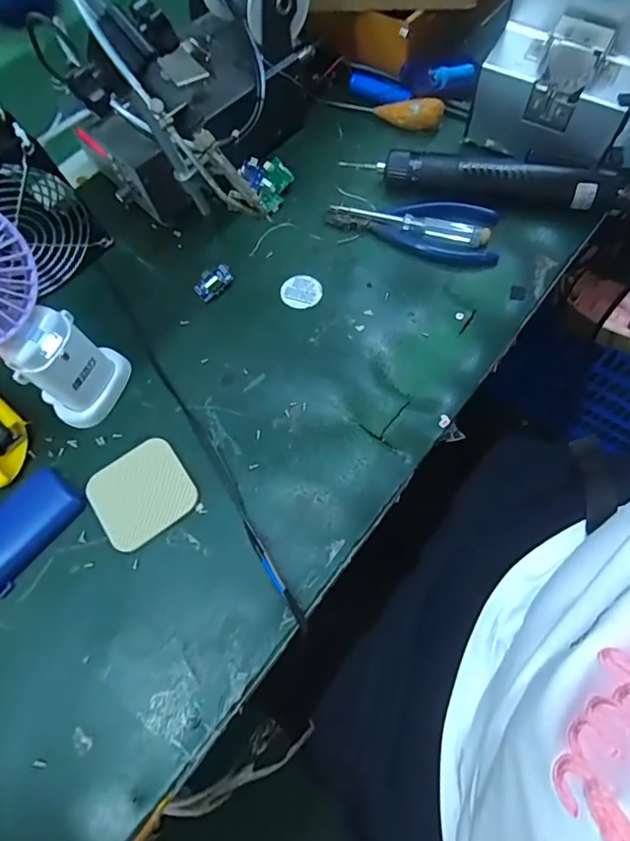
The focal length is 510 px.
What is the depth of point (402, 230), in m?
0.442
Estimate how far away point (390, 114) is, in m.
0.491
